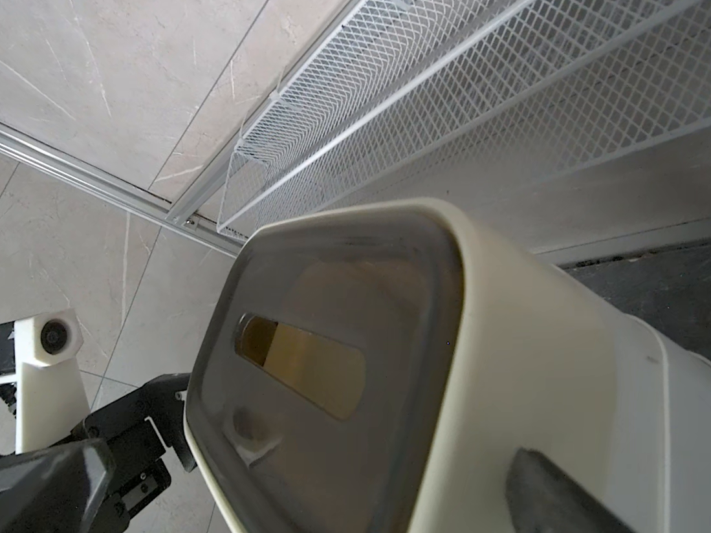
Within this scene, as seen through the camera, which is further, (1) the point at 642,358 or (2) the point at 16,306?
(2) the point at 16,306

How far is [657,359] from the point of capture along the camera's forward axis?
0.196 meters

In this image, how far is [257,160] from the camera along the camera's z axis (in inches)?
19.65

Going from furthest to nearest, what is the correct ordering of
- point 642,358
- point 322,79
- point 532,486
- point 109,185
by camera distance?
point 109,185, point 322,79, point 642,358, point 532,486

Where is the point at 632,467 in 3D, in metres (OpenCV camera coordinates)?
(0.096, 0.065, 0.174)

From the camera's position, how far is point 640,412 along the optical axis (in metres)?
0.182

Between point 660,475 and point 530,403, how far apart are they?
112mm

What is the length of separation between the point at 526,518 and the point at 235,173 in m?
0.470

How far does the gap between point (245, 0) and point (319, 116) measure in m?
0.116

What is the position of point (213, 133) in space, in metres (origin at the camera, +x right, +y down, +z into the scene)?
(-0.184, -0.160, 0.531)

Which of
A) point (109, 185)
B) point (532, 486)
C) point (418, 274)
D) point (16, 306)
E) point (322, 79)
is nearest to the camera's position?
point (532, 486)

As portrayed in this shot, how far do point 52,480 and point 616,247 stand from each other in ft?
1.981

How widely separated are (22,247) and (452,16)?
0.702m

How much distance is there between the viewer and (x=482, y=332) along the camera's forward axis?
104 mm

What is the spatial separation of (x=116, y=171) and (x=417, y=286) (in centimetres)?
72.5

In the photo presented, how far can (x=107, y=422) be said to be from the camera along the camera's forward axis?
0.901ft

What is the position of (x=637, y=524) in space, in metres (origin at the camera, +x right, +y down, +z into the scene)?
(0.095, 0.081, 0.171)

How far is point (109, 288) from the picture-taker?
2.316 feet

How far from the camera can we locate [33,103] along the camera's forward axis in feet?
1.784

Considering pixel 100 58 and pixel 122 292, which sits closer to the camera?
pixel 100 58

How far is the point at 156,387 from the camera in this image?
302 millimetres

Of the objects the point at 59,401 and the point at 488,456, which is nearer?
the point at 488,456

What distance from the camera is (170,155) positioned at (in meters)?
0.602
